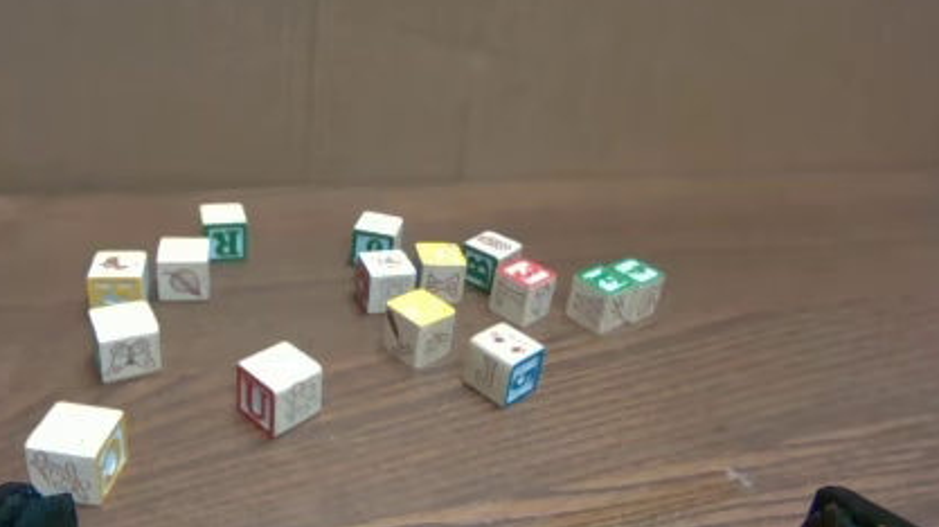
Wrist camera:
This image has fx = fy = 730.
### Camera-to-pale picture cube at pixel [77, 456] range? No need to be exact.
296 mm

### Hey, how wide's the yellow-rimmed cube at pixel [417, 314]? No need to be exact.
39 mm

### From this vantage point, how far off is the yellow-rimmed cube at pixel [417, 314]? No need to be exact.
416 mm

